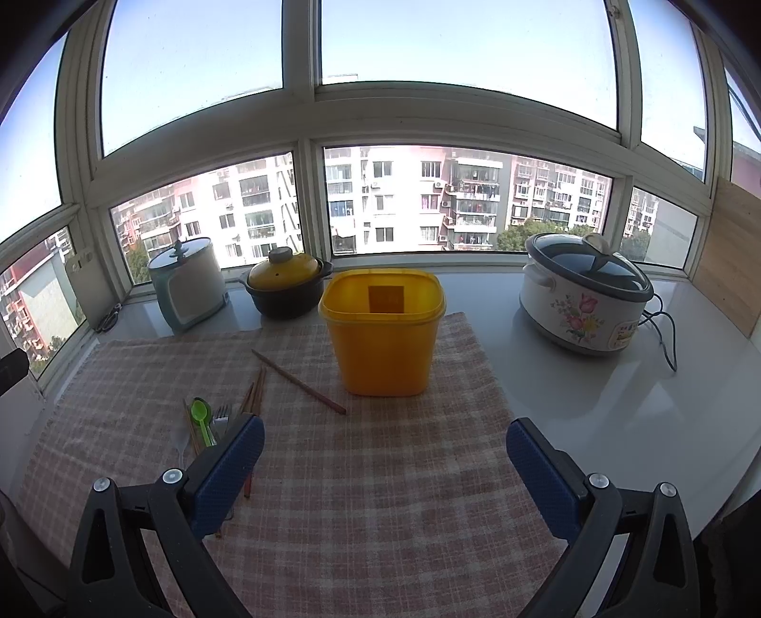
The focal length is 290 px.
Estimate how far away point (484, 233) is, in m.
0.765
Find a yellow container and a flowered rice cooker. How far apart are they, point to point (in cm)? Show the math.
Yellow container: pixel (383, 333), depth ≈ 33.5 cm
Flowered rice cooker: pixel (585, 293), depth ≈ 38.3 cm
Difference across the image ≈ 32.9 cm
Depth difference = 38.3 − 33.5 = 4.8 cm
Straight-line distance = √(difference across the image² + depth difference²) = √(32.9² + 4.8²) = 33.2 cm
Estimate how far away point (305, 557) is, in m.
0.227
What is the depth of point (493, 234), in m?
0.767
